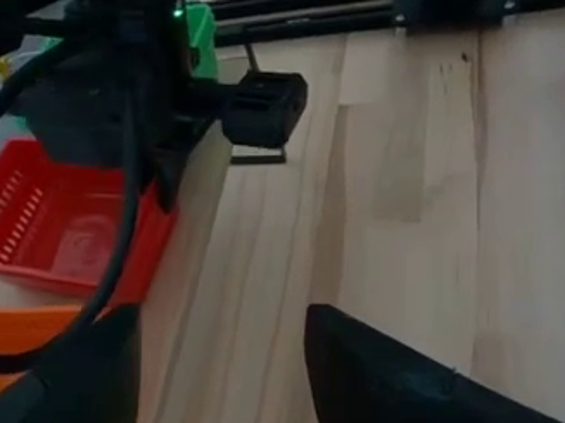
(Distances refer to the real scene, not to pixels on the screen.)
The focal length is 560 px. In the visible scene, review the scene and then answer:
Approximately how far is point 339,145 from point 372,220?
0.10 metres

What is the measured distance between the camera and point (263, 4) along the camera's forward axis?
758 mm

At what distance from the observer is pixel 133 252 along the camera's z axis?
1.138 feet

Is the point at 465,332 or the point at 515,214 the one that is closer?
the point at 465,332

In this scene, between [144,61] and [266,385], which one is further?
[266,385]

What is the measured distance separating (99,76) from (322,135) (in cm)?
39.5

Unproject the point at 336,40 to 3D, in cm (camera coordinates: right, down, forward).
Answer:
(6.1, -20.6, 70.8)

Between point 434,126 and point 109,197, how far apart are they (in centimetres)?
33.9

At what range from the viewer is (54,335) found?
0.32 meters

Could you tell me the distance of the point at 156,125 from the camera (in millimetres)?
280

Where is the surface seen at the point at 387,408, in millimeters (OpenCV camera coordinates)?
(14, 26, 77)

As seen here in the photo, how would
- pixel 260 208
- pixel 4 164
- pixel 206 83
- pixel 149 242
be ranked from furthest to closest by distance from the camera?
pixel 260 208 → pixel 4 164 → pixel 149 242 → pixel 206 83

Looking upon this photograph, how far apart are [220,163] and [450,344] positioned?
23.6 cm

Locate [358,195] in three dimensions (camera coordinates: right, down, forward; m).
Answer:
(0.072, -0.015, 0.576)

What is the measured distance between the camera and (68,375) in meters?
0.07

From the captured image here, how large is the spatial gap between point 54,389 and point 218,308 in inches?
18.76

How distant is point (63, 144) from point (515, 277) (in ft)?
1.27

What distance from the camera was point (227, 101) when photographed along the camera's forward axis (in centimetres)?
29.2

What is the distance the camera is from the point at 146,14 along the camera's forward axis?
0.858 feet

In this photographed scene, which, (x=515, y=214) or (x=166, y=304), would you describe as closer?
(x=166, y=304)

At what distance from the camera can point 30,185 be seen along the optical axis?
432 mm

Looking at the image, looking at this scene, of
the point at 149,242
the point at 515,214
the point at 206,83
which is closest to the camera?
the point at 206,83

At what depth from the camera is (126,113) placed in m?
0.25
